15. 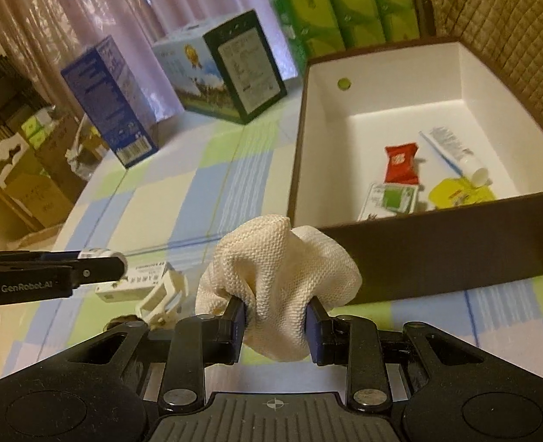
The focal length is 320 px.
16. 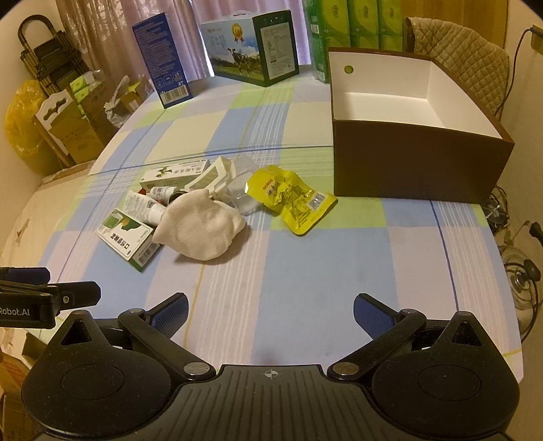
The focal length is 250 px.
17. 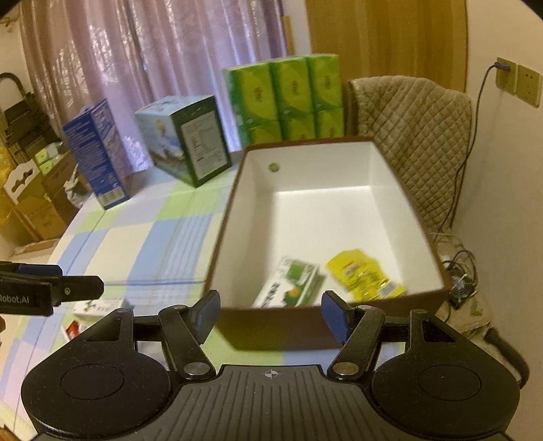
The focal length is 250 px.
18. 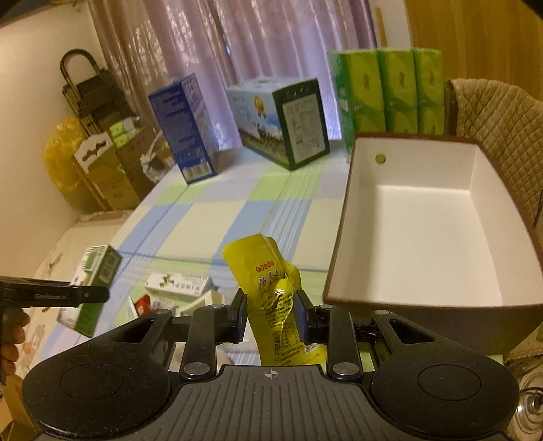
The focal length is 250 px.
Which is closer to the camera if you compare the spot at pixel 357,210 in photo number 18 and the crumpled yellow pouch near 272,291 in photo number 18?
From the camera's viewpoint, the closer of the spot at pixel 357,210 in photo number 18 and the crumpled yellow pouch near 272,291 in photo number 18 is the crumpled yellow pouch near 272,291 in photo number 18.
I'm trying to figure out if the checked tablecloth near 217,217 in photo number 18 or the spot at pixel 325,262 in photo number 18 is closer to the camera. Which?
In the comparison between the checked tablecloth near 217,217 in photo number 18 and the spot at pixel 325,262 in photo number 18, the closer to the camera is the spot at pixel 325,262 in photo number 18.
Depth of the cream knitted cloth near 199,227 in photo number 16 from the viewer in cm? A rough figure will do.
In camera coordinates, the cream knitted cloth near 199,227 in photo number 16 has a depth of 28cm.
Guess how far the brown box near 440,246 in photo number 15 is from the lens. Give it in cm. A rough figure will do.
The depth of the brown box near 440,246 in photo number 15 is 22cm.
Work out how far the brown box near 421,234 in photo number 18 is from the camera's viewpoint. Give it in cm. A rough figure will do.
The camera is separated from the brown box near 421,234 in photo number 18 by 37cm.
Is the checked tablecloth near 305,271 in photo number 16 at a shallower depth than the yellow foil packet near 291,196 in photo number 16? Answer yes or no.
yes
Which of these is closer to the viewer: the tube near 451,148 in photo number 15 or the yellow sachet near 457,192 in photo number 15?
Of the tube near 451,148 in photo number 15 and the yellow sachet near 457,192 in photo number 15, the camera is closer to the yellow sachet.
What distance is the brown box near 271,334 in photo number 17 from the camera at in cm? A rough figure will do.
The depth at the brown box near 271,334 in photo number 17 is 26cm.
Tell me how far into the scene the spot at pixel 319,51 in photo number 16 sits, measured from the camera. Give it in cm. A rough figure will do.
From the lens, the spot at pixel 319,51 in photo number 16 is about 49cm away.
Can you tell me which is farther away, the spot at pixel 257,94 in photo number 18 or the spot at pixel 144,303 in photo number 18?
Comparing the spot at pixel 144,303 in photo number 18 and the spot at pixel 257,94 in photo number 18, the more distant object is the spot at pixel 257,94 in photo number 18.
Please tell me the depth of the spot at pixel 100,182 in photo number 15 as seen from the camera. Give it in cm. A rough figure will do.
Measured from the camera, the spot at pixel 100,182 in photo number 15 is 71cm away.
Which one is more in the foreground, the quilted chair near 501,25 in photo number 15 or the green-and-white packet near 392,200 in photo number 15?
Of the quilted chair near 501,25 in photo number 15 and the green-and-white packet near 392,200 in photo number 15, the one in front from the camera's view is the green-and-white packet.
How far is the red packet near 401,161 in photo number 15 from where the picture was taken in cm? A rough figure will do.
Along the camera's viewing axis, the red packet near 401,161 in photo number 15 is 37cm out.
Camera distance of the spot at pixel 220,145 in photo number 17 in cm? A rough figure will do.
From where the picture was taken, the spot at pixel 220,145 in photo number 17 is about 61cm away.
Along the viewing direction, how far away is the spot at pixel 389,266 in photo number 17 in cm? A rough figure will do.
The distance between the lens and the spot at pixel 389,266 in photo number 17 is 36cm.
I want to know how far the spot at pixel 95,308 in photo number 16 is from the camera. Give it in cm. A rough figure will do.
In camera coordinates, the spot at pixel 95,308 in photo number 16 has a depth of 29cm.
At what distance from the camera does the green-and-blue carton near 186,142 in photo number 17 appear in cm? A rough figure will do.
The camera is separated from the green-and-blue carton near 186,142 in photo number 17 by 53cm.
